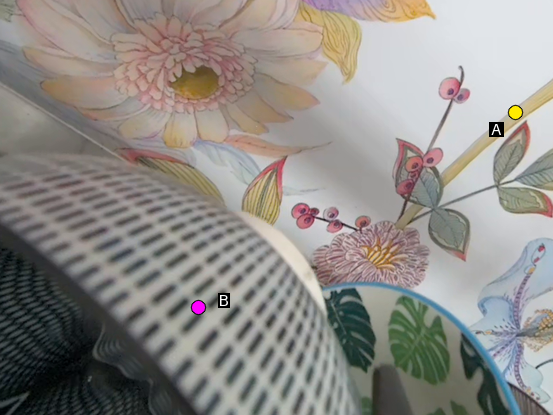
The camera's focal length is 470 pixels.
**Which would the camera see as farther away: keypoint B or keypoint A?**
Keypoint A.

